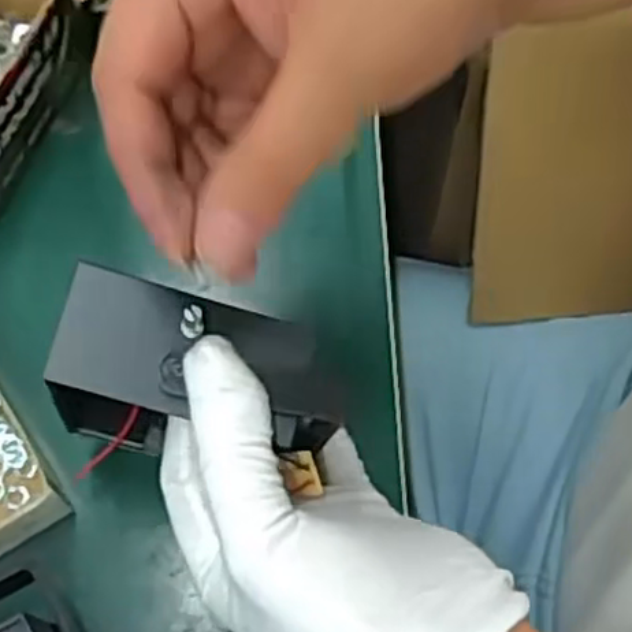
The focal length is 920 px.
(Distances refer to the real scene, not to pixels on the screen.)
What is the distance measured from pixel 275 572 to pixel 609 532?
0.185 metres

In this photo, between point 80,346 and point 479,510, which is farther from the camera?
point 479,510

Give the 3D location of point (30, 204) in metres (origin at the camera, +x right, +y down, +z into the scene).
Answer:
(-0.131, -0.048, 0.443)

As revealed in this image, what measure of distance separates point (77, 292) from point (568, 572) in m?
0.261

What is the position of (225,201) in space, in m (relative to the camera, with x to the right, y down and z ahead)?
(-0.025, -0.029, 0.265)

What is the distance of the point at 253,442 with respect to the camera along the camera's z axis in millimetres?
272

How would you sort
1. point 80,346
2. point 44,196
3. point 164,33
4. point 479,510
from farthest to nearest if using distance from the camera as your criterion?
point 479,510 > point 44,196 > point 80,346 > point 164,33

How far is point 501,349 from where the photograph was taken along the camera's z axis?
57.2cm

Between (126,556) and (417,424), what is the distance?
0.248 meters

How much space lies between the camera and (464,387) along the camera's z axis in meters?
0.571

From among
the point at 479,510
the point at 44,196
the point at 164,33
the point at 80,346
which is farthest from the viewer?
the point at 479,510

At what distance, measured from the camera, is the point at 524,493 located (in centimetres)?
52.3

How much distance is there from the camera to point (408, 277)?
652 millimetres

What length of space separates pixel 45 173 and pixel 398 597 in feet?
0.913

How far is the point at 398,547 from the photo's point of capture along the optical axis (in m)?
0.283

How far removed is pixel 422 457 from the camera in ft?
1.861

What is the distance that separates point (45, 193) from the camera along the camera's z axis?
44.7 cm

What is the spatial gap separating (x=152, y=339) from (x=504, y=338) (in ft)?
1.080

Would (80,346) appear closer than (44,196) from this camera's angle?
Yes

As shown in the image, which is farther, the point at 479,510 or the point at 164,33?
the point at 479,510

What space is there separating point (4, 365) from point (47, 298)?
0.133ft

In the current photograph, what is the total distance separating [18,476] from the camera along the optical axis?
1.245 feet

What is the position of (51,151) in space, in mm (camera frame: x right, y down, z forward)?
(-122, -72, 448)
